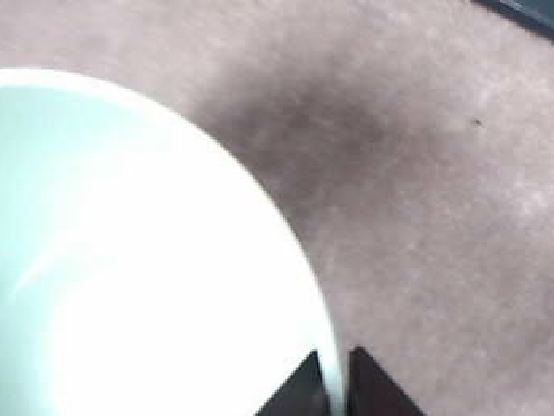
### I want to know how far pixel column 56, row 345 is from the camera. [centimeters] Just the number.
17.5

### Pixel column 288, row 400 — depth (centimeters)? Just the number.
10.2

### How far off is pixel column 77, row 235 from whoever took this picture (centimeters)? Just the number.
17.2

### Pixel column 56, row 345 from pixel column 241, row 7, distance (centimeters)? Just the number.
10.5

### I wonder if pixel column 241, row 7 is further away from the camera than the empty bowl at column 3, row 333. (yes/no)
Yes

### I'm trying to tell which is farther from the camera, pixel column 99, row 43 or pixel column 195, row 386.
pixel column 99, row 43

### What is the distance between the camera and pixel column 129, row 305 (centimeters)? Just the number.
17.3

